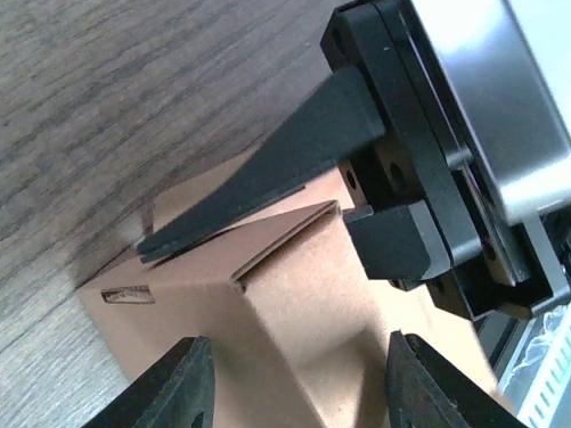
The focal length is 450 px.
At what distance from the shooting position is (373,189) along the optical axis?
0.150m

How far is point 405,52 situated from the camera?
0.108m

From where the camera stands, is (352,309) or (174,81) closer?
(352,309)

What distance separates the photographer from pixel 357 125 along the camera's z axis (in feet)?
0.357

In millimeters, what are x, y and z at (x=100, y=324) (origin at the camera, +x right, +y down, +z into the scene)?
(-73, 44, 180)

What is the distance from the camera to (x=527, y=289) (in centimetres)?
11.7

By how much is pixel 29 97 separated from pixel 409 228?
0.158 metres

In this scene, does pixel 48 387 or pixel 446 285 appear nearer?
pixel 446 285

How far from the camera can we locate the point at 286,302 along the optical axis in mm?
86

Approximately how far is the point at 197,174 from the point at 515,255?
0.144m

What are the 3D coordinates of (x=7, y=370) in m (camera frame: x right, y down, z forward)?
(-0.104, 0.058, 0.170)

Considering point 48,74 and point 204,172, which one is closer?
point 48,74

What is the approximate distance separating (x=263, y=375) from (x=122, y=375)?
120 mm

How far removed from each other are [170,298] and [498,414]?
76mm

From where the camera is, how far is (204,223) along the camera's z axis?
0.402 feet

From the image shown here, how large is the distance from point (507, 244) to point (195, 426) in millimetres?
87

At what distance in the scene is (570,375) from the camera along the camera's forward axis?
35.8 centimetres

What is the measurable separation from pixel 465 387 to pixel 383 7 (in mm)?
88

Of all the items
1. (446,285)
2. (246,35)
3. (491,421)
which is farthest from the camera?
(246,35)

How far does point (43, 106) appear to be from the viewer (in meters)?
0.181

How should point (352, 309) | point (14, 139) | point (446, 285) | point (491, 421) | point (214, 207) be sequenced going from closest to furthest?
point (491, 421) → point (352, 309) → point (214, 207) → point (446, 285) → point (14, 139)

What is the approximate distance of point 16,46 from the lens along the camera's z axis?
0.581 ft

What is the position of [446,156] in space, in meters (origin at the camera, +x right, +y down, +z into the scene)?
(0.040, -0.014, 0.109)
